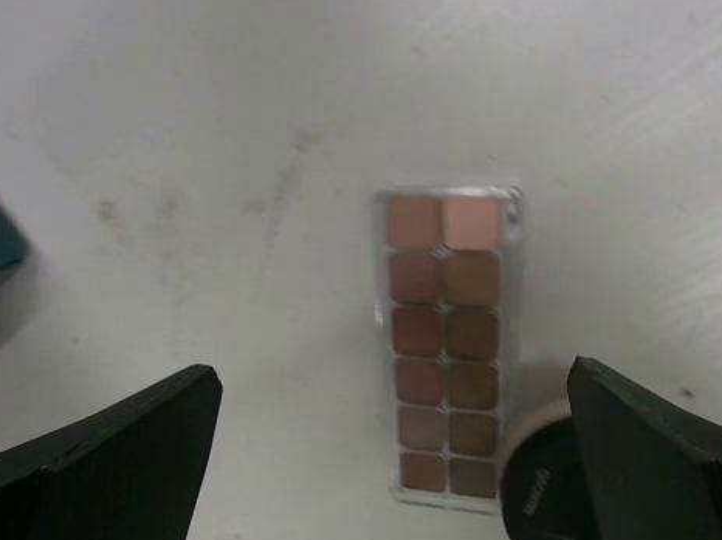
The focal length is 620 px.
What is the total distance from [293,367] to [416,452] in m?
0.062

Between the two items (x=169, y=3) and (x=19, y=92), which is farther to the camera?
(x=19, y=92)

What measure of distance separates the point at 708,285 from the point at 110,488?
0.606 ft

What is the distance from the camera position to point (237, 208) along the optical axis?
247mm

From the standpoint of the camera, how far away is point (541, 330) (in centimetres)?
21.7

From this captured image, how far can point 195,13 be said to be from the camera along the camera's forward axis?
229 mm

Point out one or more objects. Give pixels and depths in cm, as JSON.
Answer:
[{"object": "black jar", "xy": [552, 500], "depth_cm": 19.7}, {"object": "palette", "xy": [446, 344], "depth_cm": 22.9}]

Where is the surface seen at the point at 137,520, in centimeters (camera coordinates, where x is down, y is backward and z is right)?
(4.4, -10.7, -3.9)

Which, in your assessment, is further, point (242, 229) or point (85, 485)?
point (242, 229)

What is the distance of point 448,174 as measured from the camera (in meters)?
0.214

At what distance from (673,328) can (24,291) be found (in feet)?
0.928

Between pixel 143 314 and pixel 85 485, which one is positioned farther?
pixel 143 314

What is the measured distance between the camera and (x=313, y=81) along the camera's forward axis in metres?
0.222

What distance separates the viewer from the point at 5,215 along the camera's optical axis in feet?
0.941

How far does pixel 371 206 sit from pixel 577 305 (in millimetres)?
83

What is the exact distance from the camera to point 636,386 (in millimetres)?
116

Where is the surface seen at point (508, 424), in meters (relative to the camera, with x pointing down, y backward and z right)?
(0.060, -0.229, 0.057)

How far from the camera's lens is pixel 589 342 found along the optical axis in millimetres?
214
